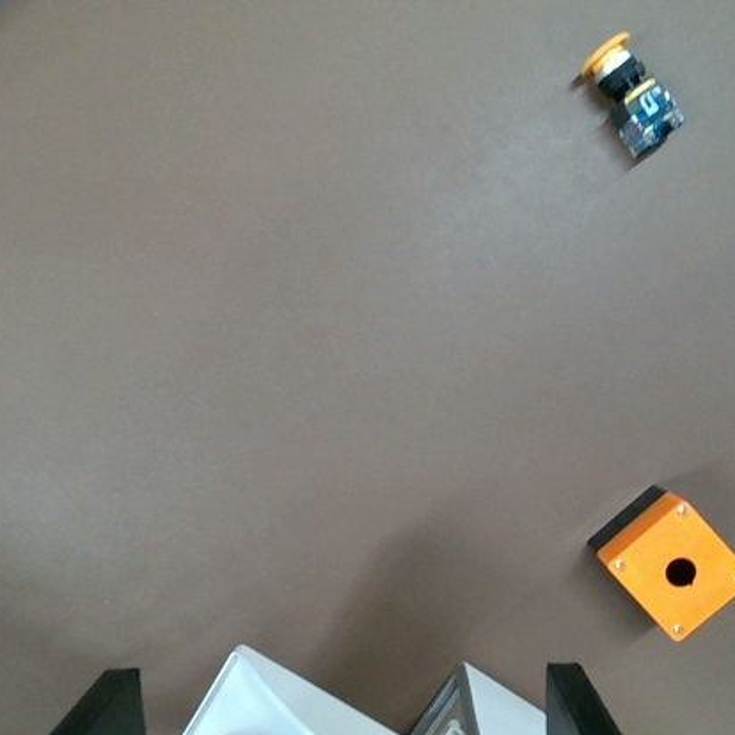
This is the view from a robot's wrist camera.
The forward offset of the orange box near column 659, row 549 from the gripper's fingertips along the tool axis is 12 inches.
The lateral shift required before the jaws line up with the orange box near column 659, row 549 is 8 inches right.
